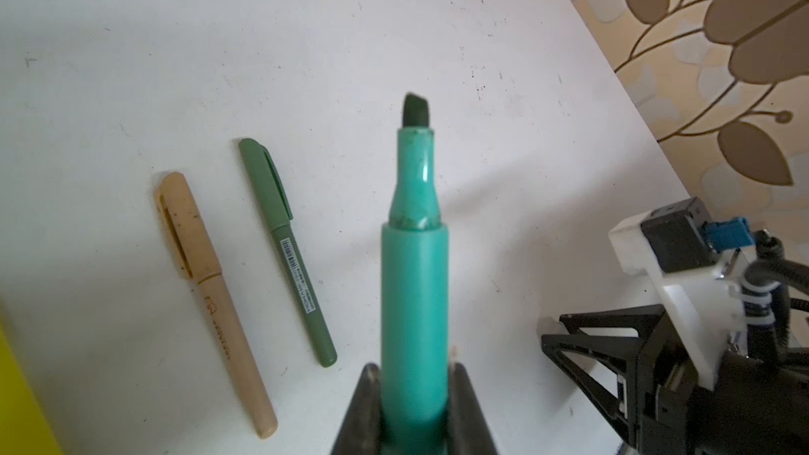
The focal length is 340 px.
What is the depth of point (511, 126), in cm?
36.0
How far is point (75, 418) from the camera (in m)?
0.141
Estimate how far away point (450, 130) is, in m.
0.312
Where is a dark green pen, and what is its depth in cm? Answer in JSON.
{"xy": [260, 166], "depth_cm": 20.6}
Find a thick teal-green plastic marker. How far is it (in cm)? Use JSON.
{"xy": [413, 232], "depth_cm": 6.2}
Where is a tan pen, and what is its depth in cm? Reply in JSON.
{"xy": [189, 242], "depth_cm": 17.4}
